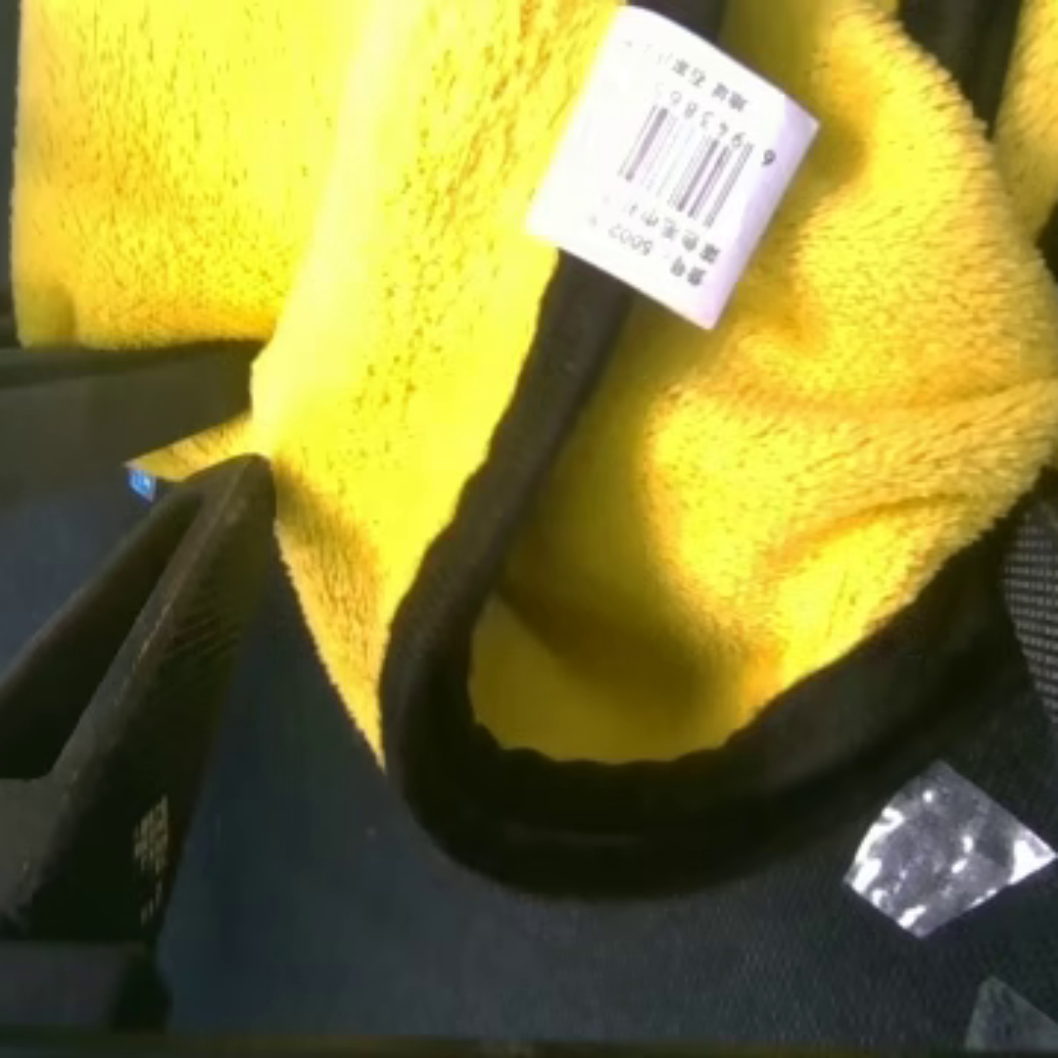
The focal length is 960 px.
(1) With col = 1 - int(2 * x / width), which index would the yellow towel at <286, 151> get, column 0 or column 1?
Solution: Column 1.
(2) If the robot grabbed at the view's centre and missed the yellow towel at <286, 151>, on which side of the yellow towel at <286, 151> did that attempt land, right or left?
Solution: Right.
